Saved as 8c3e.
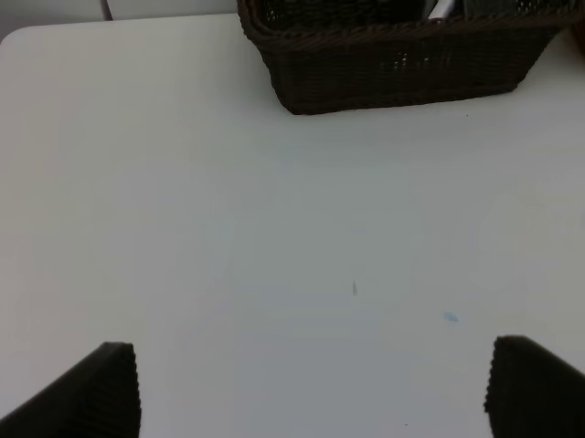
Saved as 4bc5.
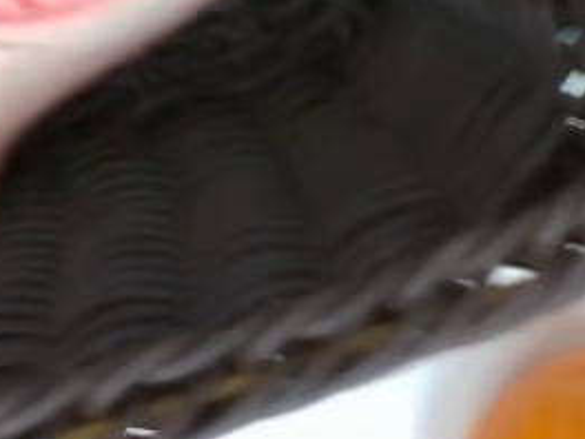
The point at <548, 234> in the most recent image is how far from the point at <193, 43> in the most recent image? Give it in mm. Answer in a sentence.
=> Measured in 3D, the distance from the point at <193, 43> in the most recent image to the point at <548, 234> in the most recent image is 104 millimetres.
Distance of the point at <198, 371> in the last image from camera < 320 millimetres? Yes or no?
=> Yes
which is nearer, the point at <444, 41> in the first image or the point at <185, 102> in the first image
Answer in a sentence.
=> Of the point at <444, 41> in the first image and the point at <185, 102> in the first image, the one in front from the camera's view is the point at <444, 41> in the first image.
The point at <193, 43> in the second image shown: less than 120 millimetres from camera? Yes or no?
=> No
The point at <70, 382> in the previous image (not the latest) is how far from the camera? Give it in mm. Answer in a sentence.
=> The point at <70, 382> in the previous image (not the latest) has a depth from the camera of 99 millimetres.
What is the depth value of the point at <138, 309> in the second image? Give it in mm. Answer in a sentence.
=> Looking through the camera, the point at <138, 309> in the second image is about 188 millimetres away.
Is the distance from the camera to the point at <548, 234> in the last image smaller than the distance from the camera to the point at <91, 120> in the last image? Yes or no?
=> Yes
